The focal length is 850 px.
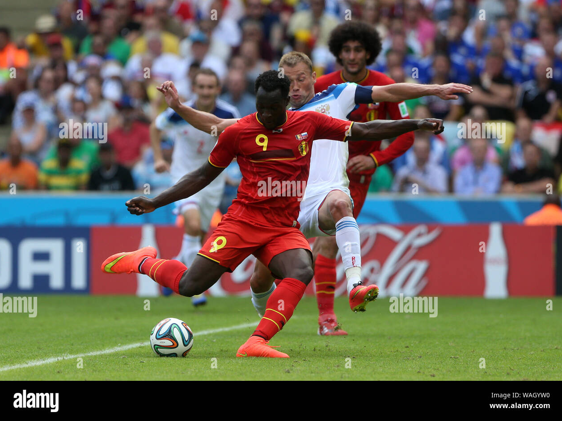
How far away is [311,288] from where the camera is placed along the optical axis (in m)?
12.8

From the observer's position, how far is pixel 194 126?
7262 mm

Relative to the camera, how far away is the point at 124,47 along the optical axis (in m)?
17.4

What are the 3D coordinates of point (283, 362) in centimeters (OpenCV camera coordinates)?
(2, 105, 583)

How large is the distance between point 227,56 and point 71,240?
19.1ft

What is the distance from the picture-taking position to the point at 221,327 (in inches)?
333

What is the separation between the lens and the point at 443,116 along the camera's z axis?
49.1 feet

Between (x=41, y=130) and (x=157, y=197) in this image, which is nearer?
(x=157, y=197)

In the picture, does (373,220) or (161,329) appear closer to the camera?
(161,329)

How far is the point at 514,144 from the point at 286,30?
17.3 ft

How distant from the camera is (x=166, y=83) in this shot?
6.90 meters

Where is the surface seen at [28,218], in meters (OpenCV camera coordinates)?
(-4.04, 0.12, 13.57)

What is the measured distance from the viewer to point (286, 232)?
259 inches

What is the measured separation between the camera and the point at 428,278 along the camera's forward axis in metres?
12.5

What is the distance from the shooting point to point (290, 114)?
6.61 meters

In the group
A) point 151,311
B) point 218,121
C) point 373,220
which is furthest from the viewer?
point 373,220

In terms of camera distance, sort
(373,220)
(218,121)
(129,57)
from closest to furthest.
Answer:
1. (218,121)
2. (373,220)
3. (129,57)

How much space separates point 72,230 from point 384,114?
6.20m

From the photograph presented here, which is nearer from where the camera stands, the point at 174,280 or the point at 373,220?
the point at 174,280

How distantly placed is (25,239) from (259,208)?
7.13 metres

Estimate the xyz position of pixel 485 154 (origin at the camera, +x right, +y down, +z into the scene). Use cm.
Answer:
(333, -91, 1379)

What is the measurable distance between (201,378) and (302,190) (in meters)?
2.06

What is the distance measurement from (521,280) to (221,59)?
24.8 feet
